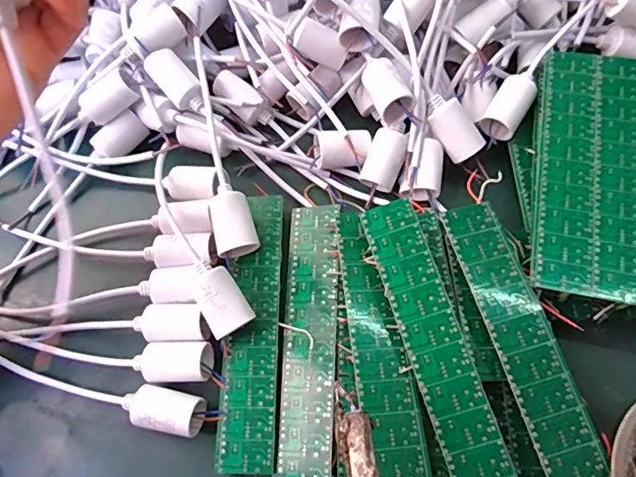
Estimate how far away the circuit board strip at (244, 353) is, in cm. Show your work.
Edge pixels: (258, 196), (244, 475)
Actual size ≈ 19.9 cm
Size in the image = √((258 − 244)² + (475 − 196)²) = 279 px
Focal length ≈ 480 px
Depth = focal length × actual size ÷ size in the image = 480 × 19.9 ÷ 279 = 34.2 cm
